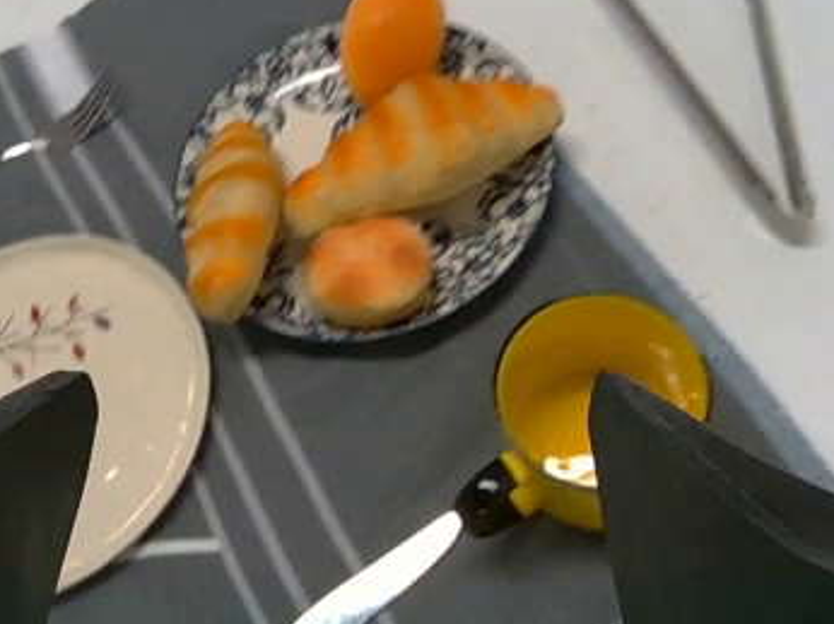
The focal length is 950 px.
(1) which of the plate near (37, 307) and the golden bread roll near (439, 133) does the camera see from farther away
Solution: The plate
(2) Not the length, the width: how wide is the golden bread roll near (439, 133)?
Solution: About 6.1 cm
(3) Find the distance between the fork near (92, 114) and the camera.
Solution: About 61.1 cm
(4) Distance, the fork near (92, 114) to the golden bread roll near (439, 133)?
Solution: About 25.9 cm
